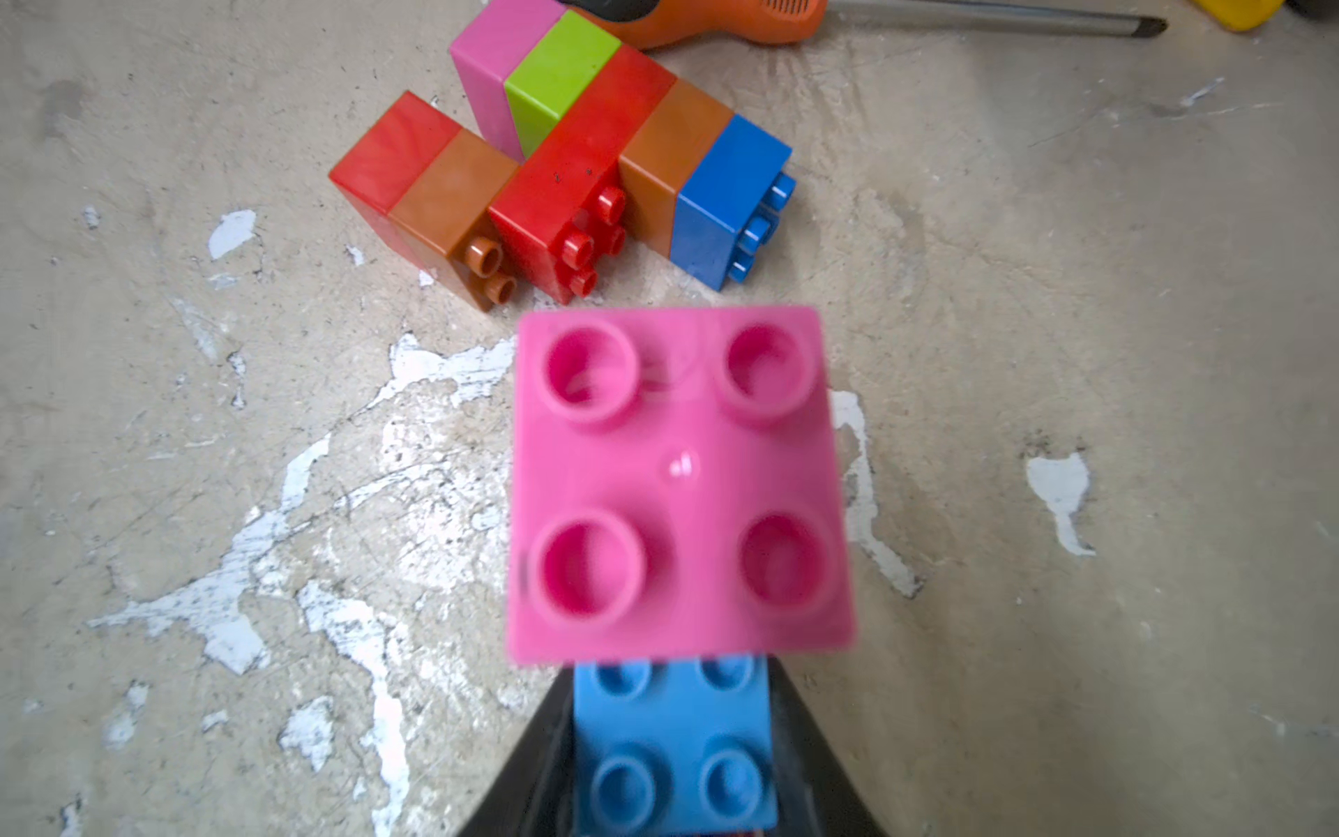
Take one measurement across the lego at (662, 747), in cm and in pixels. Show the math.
Actual span ≈ 3.0 cm
Opposite edges: (575, 752), (771, 742)
Span in pixels = √((771 − 575)² + (752 − 742)²) = 196 px
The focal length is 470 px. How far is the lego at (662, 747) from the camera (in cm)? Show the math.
Depth = focal length × actual span / span in pixels = 470 × 3.0 / 196 = 7.2 cm
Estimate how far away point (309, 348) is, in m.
0.143
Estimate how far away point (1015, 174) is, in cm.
17.3
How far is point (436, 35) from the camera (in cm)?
17.0
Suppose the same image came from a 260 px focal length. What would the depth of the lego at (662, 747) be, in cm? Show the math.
Depth = focal length × actual span / span in pixels = 260 × 3.0 / 196 = 4.0 cm
